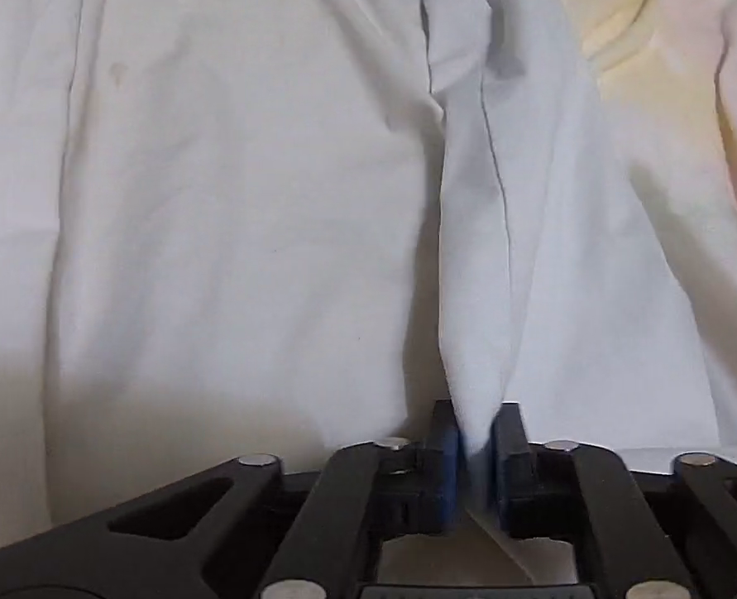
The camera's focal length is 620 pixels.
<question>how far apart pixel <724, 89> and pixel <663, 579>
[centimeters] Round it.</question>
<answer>42</answer>
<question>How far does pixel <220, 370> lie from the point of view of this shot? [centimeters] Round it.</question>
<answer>15</answer>
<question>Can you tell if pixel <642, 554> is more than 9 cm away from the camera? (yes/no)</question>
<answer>no</answer>
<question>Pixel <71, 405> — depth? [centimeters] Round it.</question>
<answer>13</answer>
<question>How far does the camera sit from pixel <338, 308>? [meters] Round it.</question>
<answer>0.17</answer>
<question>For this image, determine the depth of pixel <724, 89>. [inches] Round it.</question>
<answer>14</answer>
